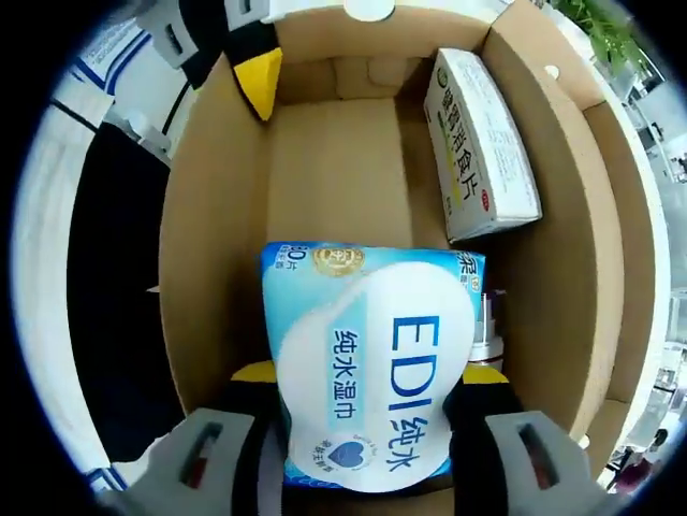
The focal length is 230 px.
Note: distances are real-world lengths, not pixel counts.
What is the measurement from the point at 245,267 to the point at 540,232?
0.501ft

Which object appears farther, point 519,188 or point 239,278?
point 239,278

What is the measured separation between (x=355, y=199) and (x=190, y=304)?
11.4 cm

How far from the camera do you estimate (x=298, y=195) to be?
0.469 ft

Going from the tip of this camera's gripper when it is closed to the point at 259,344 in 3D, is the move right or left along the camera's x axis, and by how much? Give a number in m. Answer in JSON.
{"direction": "left", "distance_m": 0.072}

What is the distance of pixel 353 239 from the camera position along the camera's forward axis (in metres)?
0.142

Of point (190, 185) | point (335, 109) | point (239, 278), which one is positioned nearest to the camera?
point (190, 185)

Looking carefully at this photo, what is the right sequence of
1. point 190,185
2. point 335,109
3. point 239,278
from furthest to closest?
point 335,109, point 239,278, point 190,185

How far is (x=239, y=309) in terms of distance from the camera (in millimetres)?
102

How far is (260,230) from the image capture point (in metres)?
0.131

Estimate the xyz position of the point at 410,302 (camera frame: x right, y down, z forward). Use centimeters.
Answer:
(1.7, 1.3, 7.4)

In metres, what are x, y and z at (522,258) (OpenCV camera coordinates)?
(0.086, -0.003, 0.099)

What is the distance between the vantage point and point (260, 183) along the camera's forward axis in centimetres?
12.9

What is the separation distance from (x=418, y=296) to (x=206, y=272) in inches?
3.27

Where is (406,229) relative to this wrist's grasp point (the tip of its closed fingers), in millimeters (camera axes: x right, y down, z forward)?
(18, -77, 15)

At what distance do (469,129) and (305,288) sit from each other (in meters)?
0.104

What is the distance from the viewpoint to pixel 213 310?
80 mm

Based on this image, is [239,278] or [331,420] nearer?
[331,420]

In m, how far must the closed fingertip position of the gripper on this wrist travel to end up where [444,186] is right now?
0.115

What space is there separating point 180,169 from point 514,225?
0.145 meters

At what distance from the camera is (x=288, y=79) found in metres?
0.115

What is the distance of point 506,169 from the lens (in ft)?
0.261

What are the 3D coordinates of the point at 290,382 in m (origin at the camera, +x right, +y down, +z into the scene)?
(-0.024, 0.040, 0.066)

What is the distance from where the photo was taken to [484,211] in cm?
8.9

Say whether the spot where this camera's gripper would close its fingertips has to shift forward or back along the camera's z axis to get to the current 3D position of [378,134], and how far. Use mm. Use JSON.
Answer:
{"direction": "forward", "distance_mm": 20}

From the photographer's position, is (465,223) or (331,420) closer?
(331,420)

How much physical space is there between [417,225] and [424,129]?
81 millimetres
